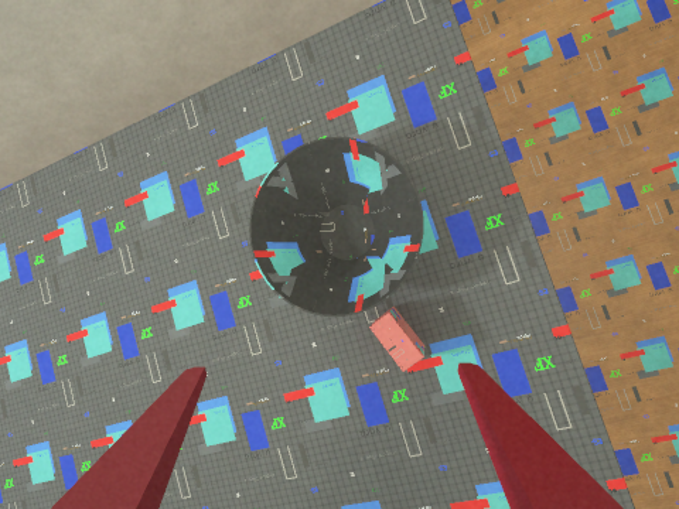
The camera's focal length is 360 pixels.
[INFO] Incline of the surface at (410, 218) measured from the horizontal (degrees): 54
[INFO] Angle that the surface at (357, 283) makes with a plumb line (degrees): 38
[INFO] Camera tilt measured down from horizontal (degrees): 76
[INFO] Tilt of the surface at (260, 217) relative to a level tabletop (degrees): 54
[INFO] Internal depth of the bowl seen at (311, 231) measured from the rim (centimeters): 8.7
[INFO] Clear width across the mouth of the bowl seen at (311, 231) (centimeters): 21.2
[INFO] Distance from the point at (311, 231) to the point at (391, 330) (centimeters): 17.9
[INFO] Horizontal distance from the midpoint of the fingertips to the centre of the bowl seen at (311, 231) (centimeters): 11.4
